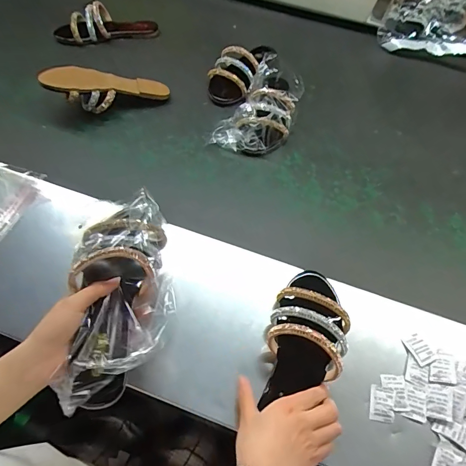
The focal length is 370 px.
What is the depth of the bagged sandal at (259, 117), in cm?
72.3
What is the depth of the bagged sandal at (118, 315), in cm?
40.5
